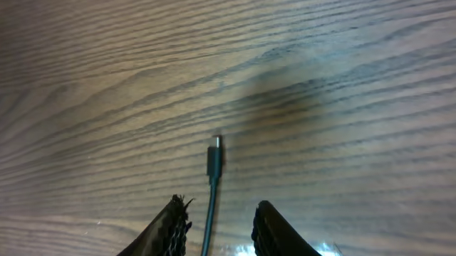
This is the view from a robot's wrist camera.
[request] State whether the charger near column 211, row 203 appears left or right of the gripper.
[reply] Left.
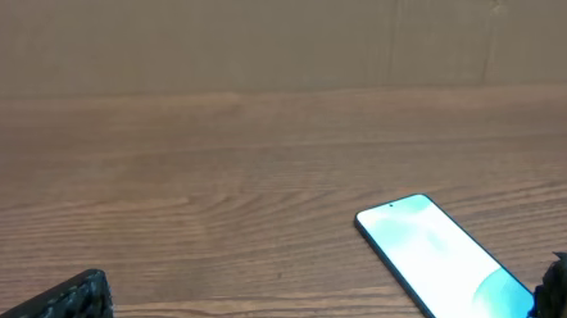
[request] State whether the phone near column 449, row 278 appears left or right of the gripper.
[reply] Right.
